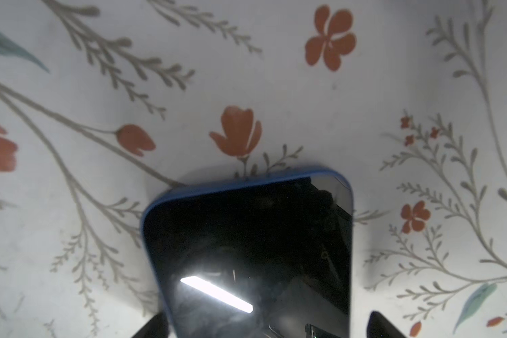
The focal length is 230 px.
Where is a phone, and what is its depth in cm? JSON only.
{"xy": [248, 245], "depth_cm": 8.5}
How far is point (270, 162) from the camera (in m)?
0.081
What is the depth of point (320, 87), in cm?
7.5
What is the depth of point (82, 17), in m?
0.061
